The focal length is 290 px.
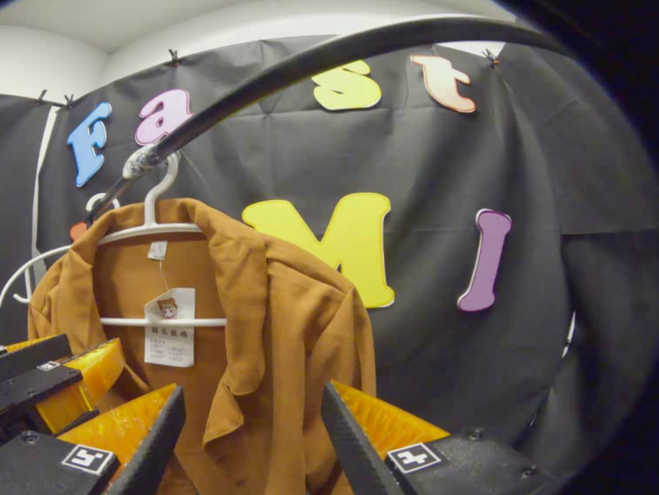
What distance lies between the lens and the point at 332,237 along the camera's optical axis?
0.647m

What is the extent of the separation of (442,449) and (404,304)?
61.0cm

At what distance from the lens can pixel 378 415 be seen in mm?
103

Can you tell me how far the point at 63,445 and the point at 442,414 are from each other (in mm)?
923

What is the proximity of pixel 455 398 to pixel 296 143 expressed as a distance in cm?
91.8

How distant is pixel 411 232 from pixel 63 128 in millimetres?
1226

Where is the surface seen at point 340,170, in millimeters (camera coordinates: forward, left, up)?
(673, -35, 212)

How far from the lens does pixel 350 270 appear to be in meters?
0.647

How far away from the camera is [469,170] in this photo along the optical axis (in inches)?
26.49

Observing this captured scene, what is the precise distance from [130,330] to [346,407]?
23.0 cm

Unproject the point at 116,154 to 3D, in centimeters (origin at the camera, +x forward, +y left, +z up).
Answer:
(62.2, 60.2, 34.5)

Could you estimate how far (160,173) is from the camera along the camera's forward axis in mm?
628

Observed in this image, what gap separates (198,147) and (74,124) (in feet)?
1.911

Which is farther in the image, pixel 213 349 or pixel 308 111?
pixel 308 111

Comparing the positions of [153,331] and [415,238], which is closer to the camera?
[153,331]

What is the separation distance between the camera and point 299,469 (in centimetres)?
20.1

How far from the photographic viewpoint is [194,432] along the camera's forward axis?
0.218 metres

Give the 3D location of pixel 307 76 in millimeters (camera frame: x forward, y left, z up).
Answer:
(124, 4, 103)

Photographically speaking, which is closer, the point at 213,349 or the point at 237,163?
the point at 213,349

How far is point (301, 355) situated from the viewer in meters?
0.206

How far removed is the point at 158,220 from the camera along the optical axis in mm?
218
